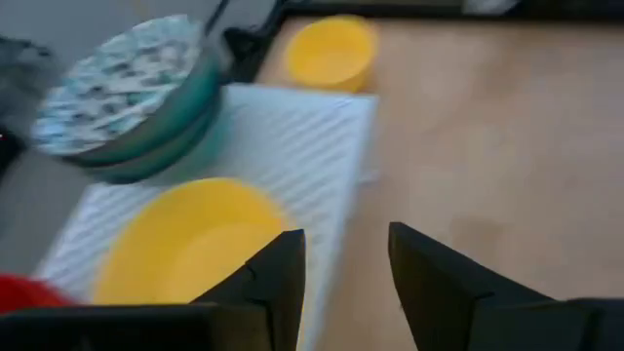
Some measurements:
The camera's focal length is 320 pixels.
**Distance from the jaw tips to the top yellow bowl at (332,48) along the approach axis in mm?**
About 394 millimeters.

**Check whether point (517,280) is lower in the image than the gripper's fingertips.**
Yes.

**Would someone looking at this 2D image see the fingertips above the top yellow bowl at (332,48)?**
No.

